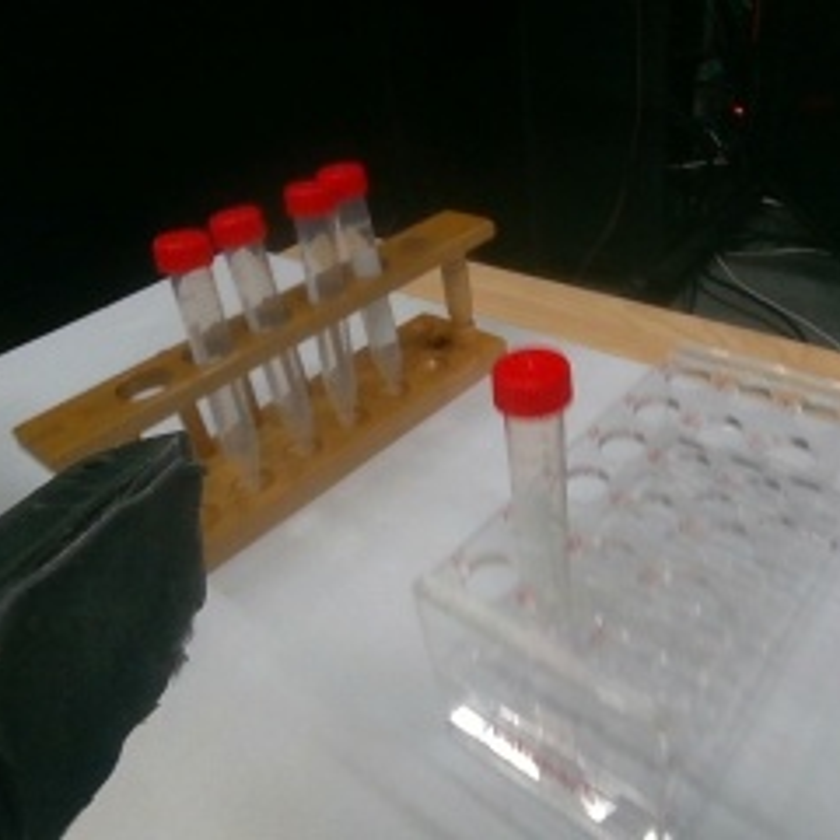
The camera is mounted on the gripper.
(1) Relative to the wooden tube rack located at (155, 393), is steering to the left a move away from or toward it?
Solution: toward
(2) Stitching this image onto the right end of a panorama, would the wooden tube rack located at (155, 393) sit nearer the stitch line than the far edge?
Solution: yes
